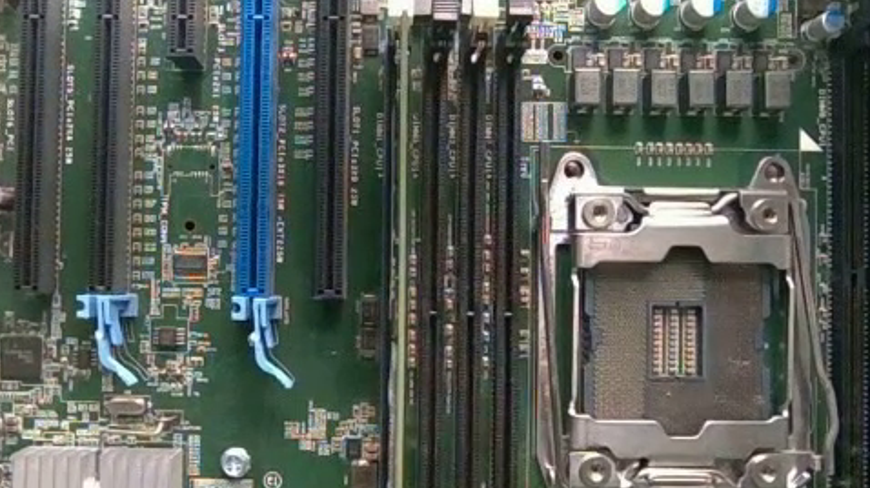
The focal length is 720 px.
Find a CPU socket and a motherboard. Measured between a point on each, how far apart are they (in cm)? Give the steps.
CPU socket: pixel (677, 337), depth ≈ 19.8 cm
Motherboard: pixel (333, 190), depth ≈ 19.8 cm
Offset across the image ≈ 10.3 cm
Depth offset = 19.8 - 19.8 = 0.0 cm
Total distance = √(offset across the image² + depth offset²) = √(10.3² + 0.0²) = 10.3 cm
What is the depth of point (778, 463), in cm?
19.3
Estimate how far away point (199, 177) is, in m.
0.203
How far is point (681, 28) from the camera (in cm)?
20.1
